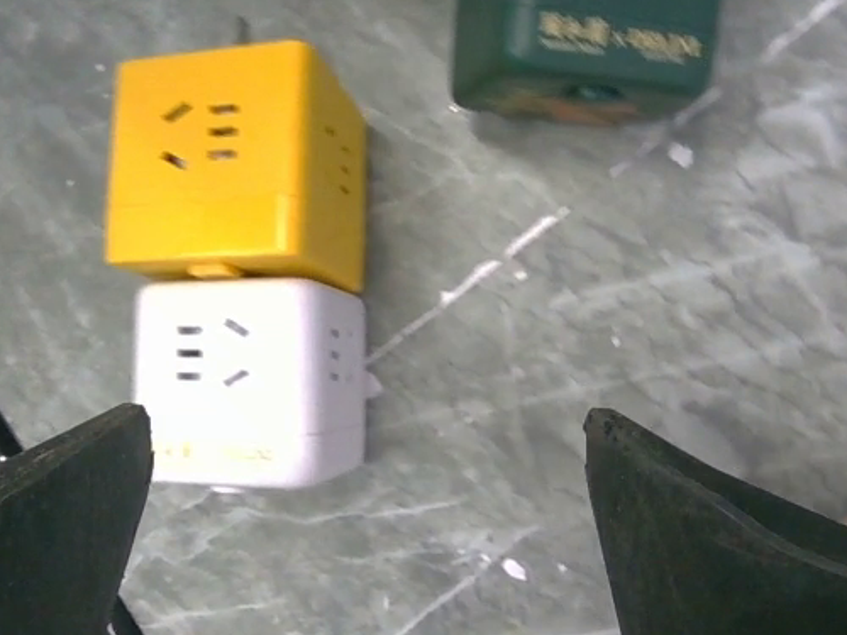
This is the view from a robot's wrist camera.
**Question:** Suppose the image is rotated 180 degrees. Which of the yellow socket cube at (238, 143) or the white plug at (251, 385) would end up nearer the bottom edge?
A) the yellow socket cube
B) the white plug
**Answer:** A)

**Question:** Is it true that the yellow socket cube at (238, 143) is anywhere but the right half of the image?
A) yes
B) no
**Answer:** A)

**Question:** The yellow socket cube at (238, 143) would fall on which page of a book spread, right or left, if the image is printed mirrored?
A) right
B) left
**Answer:** A)

